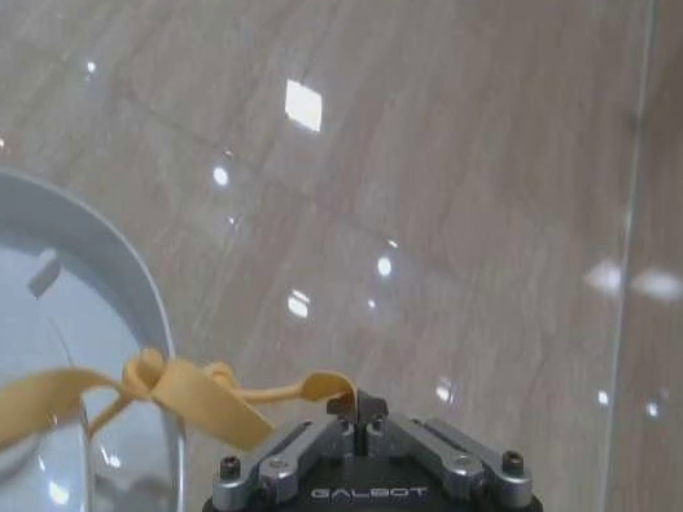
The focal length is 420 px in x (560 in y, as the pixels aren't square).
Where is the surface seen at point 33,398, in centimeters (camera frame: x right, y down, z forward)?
(-12.6, 4.4, 16.7)

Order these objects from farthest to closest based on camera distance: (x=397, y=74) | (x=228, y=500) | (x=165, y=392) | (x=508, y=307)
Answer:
1. (x=397, y=74)
2. (x=508, y=307)
3. (x=165, y=392)
4. (x=228, y=500)

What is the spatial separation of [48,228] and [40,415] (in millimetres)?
112

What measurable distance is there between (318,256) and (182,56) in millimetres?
398

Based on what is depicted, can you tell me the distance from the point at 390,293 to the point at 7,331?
49.9 centimetres

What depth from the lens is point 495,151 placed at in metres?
0.735

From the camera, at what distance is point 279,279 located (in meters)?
0.630

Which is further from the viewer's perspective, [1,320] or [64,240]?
[64,240]

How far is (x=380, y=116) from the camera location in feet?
2.455

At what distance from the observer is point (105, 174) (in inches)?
27.03

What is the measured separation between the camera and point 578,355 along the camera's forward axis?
0.612m

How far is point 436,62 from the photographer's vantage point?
80.1 cm

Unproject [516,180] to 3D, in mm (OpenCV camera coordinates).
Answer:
(296, -95, 716)

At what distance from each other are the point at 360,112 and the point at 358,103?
0.051 ft

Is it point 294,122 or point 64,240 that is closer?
point 64,240

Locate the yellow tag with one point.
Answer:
(122, 399)

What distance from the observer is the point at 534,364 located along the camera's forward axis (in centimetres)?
60.3

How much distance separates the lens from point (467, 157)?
726 millimetres
